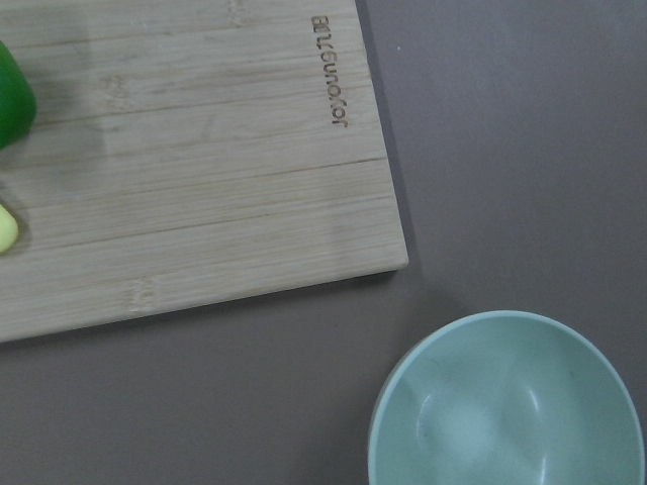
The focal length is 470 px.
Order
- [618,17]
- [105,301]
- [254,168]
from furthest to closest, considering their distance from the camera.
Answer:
[618,17] → [254,168] → [105,301]

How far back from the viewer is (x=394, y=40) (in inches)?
11.77

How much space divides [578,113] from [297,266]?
21.5 centimetres

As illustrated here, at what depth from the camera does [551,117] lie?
0.307m

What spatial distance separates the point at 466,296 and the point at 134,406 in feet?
0.642

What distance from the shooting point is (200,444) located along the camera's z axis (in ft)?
0.815

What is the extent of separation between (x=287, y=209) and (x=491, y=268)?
0.426 feet

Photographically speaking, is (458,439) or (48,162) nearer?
(48,162)

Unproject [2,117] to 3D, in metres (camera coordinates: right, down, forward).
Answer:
(-0.146, -0.058, 0.213)

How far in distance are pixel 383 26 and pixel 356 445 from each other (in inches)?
9.99

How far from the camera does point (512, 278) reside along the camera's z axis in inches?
11.33

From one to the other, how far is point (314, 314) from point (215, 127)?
0.386 ft

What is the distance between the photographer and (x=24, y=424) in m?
0.238

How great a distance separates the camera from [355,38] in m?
0.278

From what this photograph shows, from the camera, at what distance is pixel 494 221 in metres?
0.291

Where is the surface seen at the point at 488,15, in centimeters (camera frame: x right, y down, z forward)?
(10.9, -15.3, 31.1)

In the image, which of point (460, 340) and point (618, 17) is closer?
point (460, 340)

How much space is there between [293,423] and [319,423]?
0.014 metres

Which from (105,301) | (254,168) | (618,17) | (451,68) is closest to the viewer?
(105,301)

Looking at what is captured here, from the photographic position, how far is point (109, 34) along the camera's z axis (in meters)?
0.259

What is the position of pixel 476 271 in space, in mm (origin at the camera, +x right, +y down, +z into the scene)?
(92, 16, 285)

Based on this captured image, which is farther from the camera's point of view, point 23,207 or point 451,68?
point 451,68

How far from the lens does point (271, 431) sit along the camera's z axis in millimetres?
254
